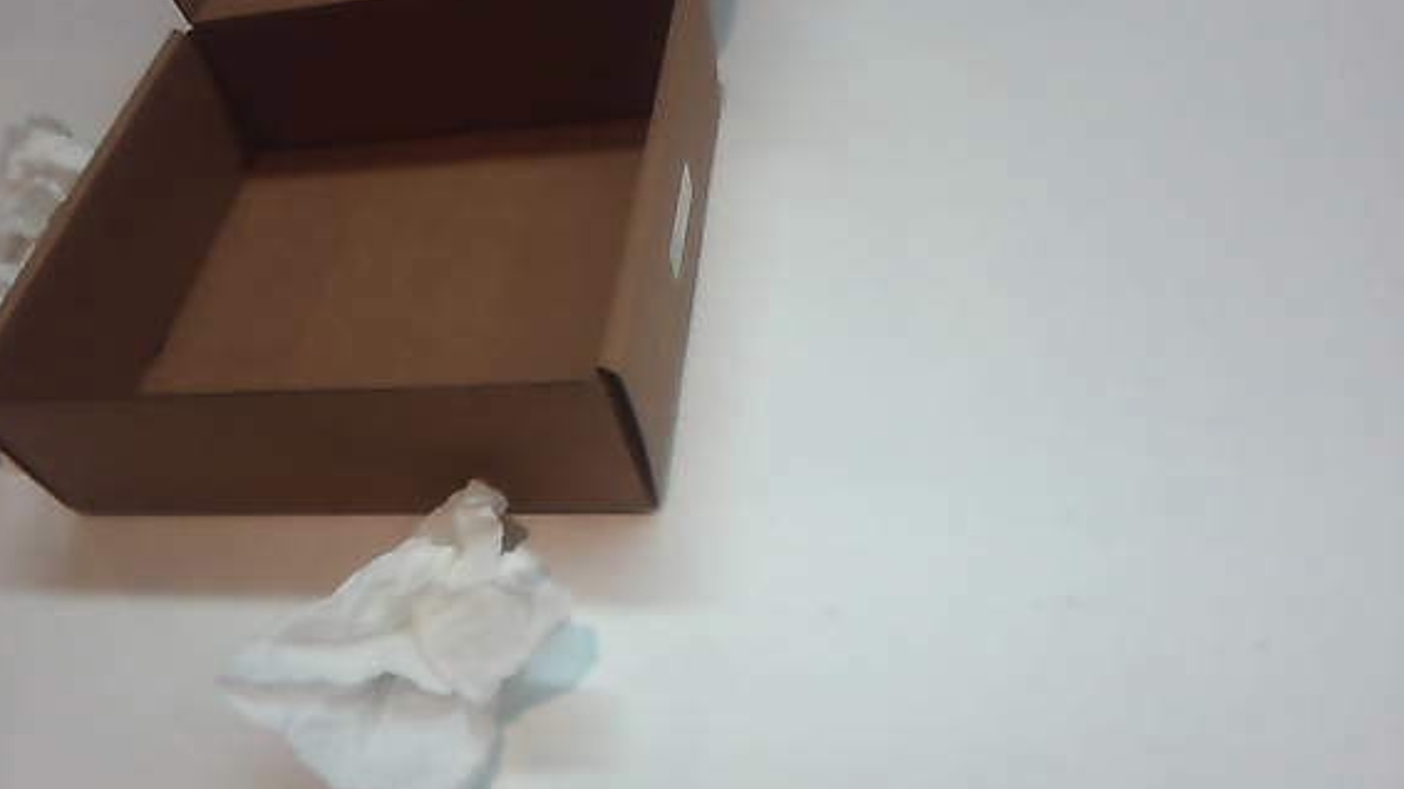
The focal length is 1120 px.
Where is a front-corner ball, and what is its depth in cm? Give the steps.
Pixel: (413, 663)
Endpoints: (311, 768), (559, 587)
Apparent size = √((559 − 311)² + (768 − 587)²) = 307 px
Actual size ≈ 7.4 cm
Depth = focal length × actual size ÷ apparent size = 1120 × 7.4 ÷ 307 = 27.0 cm
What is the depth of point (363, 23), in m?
0.419
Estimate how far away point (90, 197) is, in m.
0.382
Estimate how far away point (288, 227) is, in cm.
44.1
